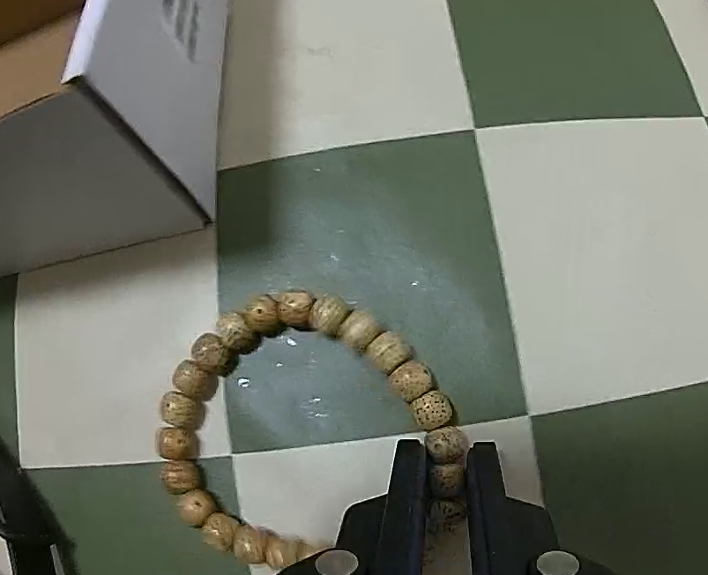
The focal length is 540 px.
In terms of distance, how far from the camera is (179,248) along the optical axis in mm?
149

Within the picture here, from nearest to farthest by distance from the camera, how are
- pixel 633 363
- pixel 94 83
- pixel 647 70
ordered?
1. pixel 94 83
2. pixel 633 363
3. pixel 647 70

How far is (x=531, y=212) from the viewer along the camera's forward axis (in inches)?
5.40

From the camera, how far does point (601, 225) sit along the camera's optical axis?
13.4 centimetres

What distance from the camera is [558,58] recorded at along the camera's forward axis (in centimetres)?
14.9

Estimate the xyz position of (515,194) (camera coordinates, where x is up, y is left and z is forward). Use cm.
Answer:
(2.5, -4.2, 13.9)

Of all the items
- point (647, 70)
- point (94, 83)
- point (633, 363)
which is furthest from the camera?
point (647, 70)

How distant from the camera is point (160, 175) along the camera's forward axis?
0.391 feet

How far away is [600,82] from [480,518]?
0.130 metres

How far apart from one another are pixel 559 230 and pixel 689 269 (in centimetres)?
3.9

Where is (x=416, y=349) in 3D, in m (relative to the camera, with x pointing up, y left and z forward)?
(-0.015, -0.015, 0.132)

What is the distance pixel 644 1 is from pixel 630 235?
9.5 cm

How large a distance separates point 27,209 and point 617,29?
18.3cm

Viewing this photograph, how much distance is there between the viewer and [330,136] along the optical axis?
0.496ft

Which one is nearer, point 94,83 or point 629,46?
point 94,83

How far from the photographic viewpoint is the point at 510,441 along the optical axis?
123 millimetres

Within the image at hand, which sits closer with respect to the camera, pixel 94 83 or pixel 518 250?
pixel 94 83

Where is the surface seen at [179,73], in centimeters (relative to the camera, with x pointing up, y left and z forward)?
(5.4, 4.6, 12.6)

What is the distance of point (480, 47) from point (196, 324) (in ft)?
0.381

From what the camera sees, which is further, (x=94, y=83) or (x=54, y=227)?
(x=54, y=227)

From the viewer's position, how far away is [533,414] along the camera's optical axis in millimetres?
124

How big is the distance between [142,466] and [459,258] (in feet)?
0.333

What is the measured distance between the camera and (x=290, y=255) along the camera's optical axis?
14.3 cm
